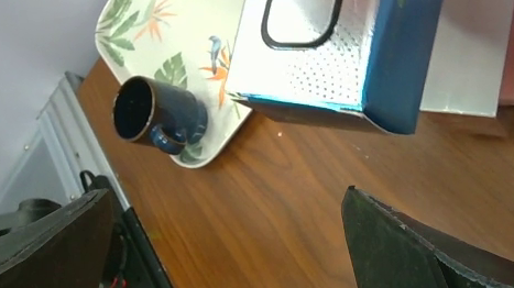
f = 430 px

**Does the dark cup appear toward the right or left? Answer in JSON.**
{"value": "left"}

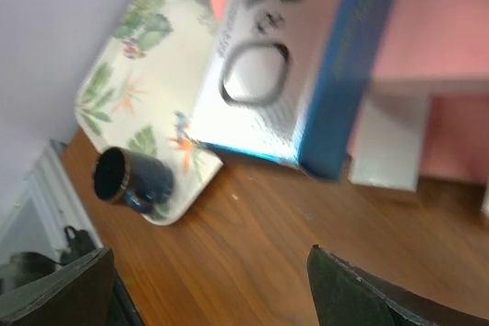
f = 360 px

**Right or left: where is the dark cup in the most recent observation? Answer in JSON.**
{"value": "left"}

